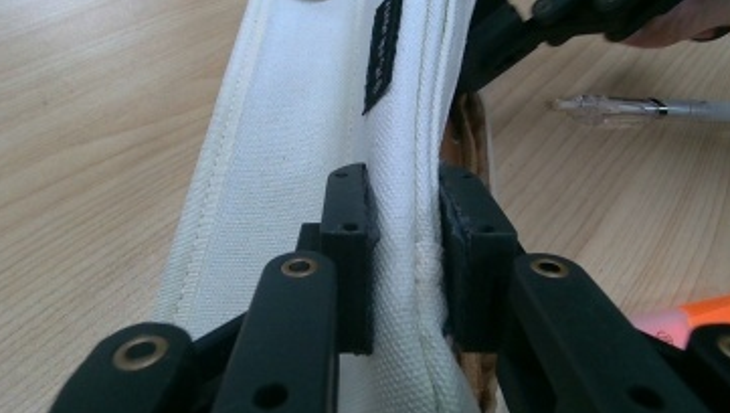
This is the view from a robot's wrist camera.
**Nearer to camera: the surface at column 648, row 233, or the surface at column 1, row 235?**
the surface at column 1, row 235

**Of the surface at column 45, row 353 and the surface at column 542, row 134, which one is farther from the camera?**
the surface at column 542, row 134

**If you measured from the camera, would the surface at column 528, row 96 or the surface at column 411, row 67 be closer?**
the surface at column 411, row 67

